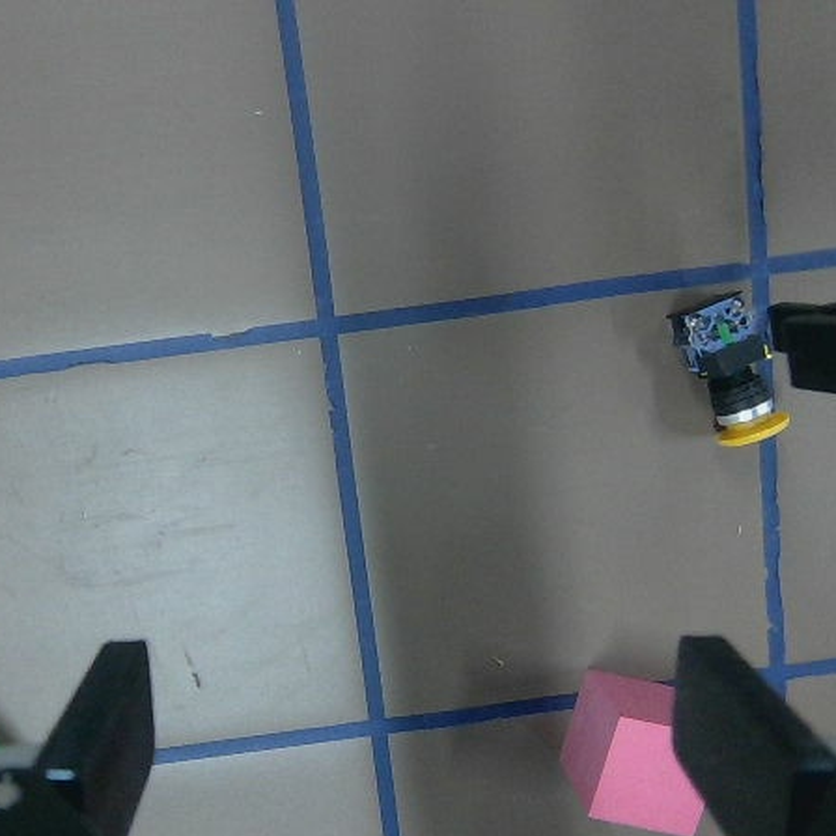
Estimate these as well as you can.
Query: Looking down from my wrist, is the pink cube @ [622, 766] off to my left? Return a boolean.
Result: False
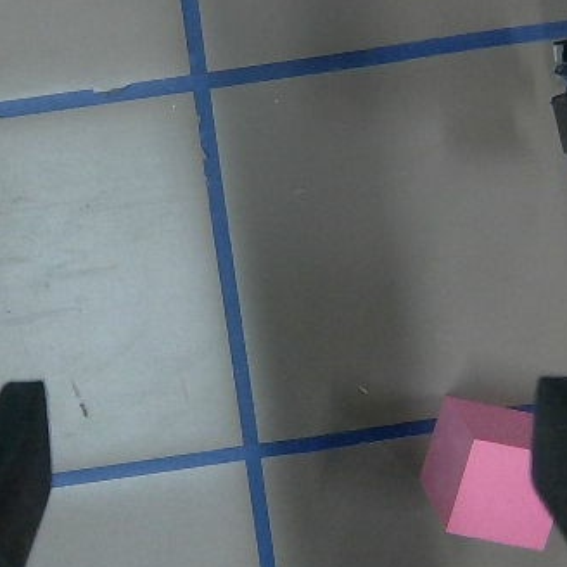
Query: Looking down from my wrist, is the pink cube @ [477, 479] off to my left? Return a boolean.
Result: False
